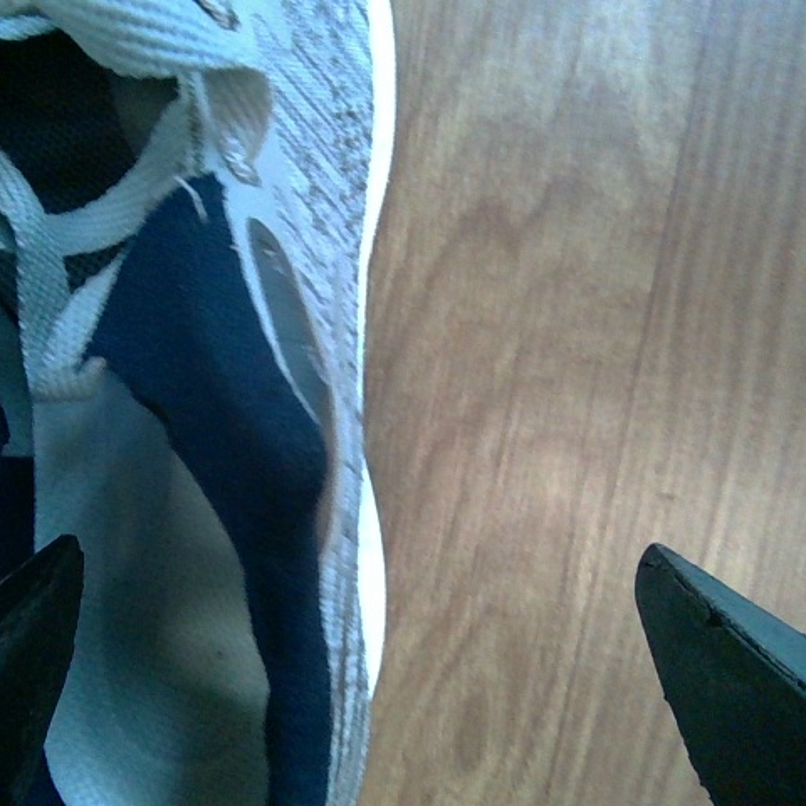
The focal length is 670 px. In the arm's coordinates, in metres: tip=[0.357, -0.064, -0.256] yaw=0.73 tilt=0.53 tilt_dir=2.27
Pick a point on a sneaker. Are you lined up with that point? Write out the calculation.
Sneaker: at (27, 267)
Where the gripper would land: (358, 561)
Offset right in the picture ~ -0.048 m
Offset up in the picture ~ 0.042 m
Picture right, in the arm's axes = (cos(yaw), sin(yaw)) = (cos(0.73), sin(0.73)) = (0.745, 0.667)
Picture up, in the arm's axes = (-sin(yaw), cos(yaw)) = (-0.667, 0.745)
Move = offset right * picture right + offset up * picture up = -0.048 * (0.745, 0.667) + 0.042 * (-0.667, 0.745) = (-0.064, -0.001) m
Target = tip + move = (0.357, -0.064) + (-0.064, -0.001) = (0.293, -0.065) m
Length of the move = sqrt((-0.064)**2 + (-0.001)**2) = 0.064 m
Lined up (within 0.02 m)? 0.064 >= 0.02, so no
